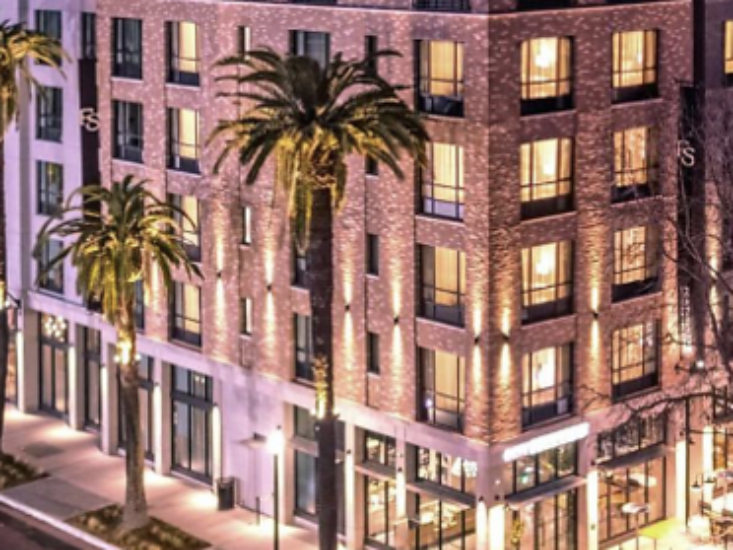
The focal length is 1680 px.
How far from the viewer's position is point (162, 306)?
216 feet

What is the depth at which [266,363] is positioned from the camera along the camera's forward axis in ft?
199

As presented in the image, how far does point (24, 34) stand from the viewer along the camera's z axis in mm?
65403

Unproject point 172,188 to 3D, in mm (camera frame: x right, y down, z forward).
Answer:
(-7334, -3284, 63990)

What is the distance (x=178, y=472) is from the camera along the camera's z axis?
66072 mm

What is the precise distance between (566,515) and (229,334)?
14617 mm

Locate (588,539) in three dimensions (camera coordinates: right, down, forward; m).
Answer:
(7.37, 8.78, 55.90)

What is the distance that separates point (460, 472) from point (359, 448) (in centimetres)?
477

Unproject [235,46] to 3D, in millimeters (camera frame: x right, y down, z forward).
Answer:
(-4698, -8203, 60481)

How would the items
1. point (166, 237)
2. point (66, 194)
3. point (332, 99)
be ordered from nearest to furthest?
1. point (332, 99)
2. point (166, 237)
3. point (66, 194)

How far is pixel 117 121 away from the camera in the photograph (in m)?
67.5

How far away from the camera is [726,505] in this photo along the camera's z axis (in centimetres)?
5890

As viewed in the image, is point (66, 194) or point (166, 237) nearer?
point (166, 237)

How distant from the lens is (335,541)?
52.3m

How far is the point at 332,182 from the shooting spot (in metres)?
50.0

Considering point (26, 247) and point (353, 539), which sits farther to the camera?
point (26, 247)

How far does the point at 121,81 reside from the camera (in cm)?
6672

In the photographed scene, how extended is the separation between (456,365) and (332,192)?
24.1 ft

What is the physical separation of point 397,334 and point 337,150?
7977mm

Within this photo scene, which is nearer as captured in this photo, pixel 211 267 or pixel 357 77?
pixel 357 77

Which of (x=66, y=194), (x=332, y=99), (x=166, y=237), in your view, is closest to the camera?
(x=332, y=99)

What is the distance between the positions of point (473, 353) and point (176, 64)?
18861 millimetres

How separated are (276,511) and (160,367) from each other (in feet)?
46.8
